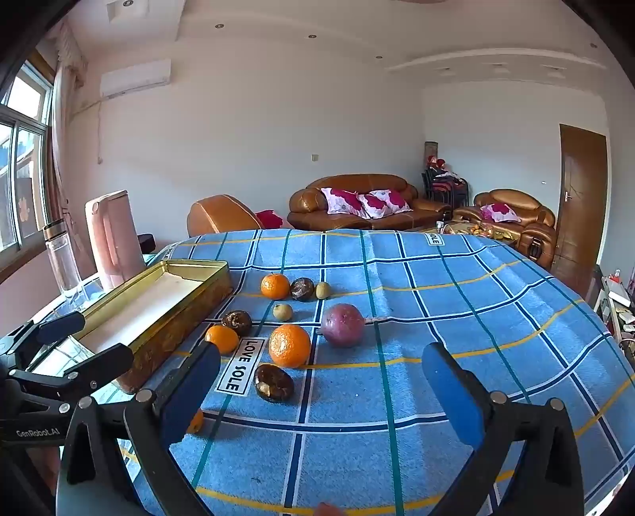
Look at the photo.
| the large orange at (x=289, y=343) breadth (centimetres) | 4.5 |
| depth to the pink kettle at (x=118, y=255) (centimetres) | 41.2 |
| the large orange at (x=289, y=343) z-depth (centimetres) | 23.8 |
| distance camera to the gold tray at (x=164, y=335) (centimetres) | 25.9 |
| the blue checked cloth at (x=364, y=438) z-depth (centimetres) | 16.8 |
